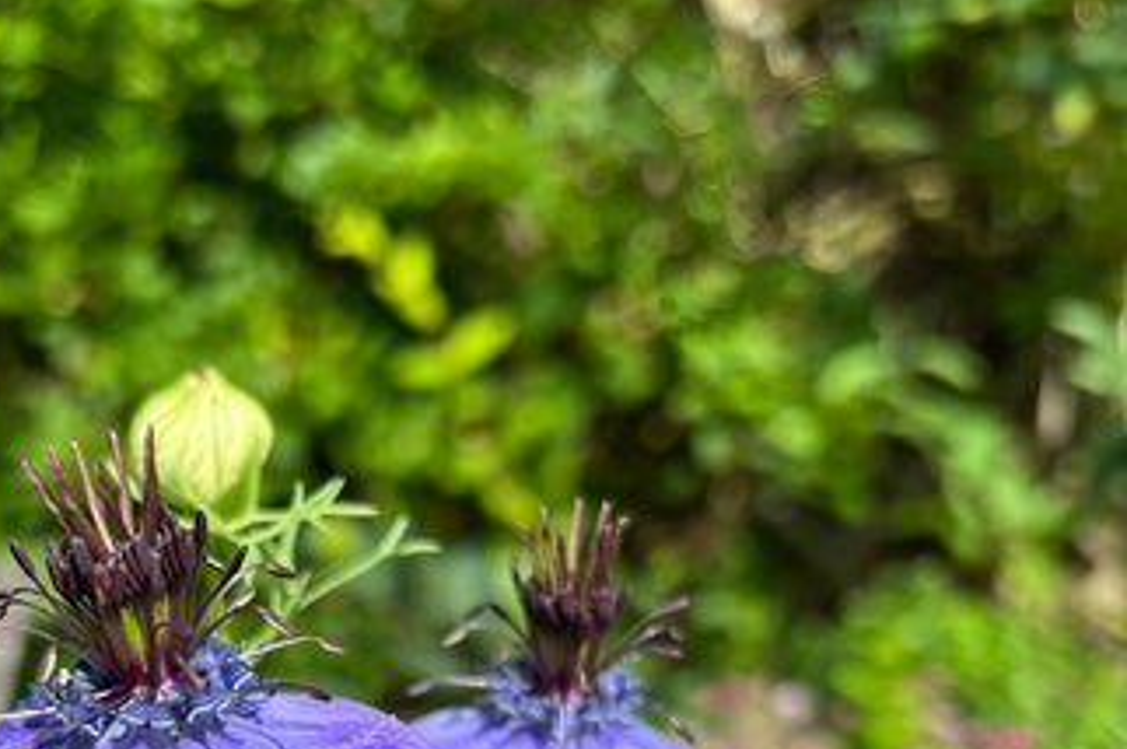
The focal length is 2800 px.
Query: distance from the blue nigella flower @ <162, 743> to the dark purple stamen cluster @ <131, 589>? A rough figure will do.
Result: 16 millimetres.
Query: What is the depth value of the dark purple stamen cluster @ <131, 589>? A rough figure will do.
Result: 288 millimetres.
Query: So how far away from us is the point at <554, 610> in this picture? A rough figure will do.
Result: 327 millimetres.
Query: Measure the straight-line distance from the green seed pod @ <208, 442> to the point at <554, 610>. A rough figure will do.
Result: 45 millimetres.
